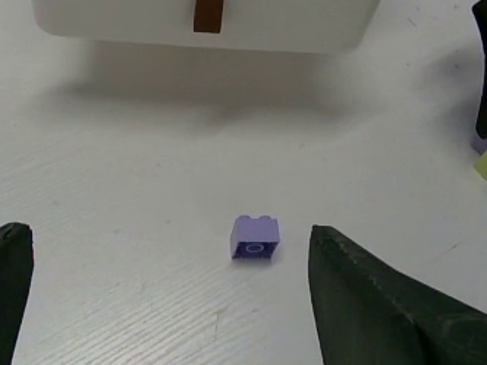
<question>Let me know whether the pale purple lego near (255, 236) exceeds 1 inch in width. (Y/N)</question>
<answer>Y</answer>
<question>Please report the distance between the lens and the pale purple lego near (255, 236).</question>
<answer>I'd say 424 millimeters.</answer>
